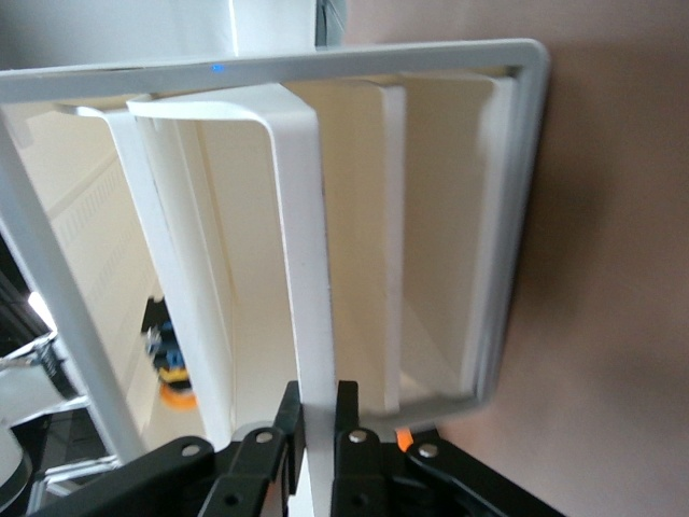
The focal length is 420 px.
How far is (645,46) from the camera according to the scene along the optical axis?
18.2 centimetres

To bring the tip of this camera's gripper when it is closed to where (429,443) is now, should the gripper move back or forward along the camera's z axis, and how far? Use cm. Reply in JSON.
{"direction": "back", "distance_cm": 5.1}

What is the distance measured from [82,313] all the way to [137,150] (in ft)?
0.37

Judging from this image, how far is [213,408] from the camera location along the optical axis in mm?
268

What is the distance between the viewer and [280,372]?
1.118 ft

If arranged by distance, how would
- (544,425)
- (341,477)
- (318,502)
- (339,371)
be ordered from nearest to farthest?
(341,477) < (318,502) < (544,425) < (339,371)

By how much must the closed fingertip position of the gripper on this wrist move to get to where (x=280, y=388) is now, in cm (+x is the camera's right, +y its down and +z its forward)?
(-4.2, 3.5, 16.1)

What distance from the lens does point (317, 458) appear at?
15.0 cm

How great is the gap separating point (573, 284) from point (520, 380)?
99 mm

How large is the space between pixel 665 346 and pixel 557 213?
0.09 metres

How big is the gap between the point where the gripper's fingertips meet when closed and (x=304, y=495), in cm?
3.4

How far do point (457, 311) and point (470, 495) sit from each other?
0.26 m

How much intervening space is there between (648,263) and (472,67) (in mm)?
132

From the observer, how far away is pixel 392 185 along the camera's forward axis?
0.25 m

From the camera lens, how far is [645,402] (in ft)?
0.67

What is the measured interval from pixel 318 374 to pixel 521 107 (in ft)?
0.64

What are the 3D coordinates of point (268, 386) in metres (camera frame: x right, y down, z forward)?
(-0.063, 0.097, 0.329)

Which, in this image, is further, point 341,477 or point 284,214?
point 284,214

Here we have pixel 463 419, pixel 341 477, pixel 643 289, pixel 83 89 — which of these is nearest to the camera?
pixel 341 477

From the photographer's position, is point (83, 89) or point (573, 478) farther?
point (573, 478)

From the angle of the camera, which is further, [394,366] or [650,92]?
[394,366]

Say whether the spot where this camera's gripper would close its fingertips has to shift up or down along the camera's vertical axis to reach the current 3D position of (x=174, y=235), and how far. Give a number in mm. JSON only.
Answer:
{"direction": "up", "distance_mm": 77}

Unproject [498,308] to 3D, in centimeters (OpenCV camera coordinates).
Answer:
(11.1, 3.3, 30.7)

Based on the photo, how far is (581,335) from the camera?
241 millimetres

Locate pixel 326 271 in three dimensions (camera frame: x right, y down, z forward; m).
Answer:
(-0.006, 0.003, 0.126)

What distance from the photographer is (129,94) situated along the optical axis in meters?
0.18

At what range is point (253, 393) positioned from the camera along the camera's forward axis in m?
0.32
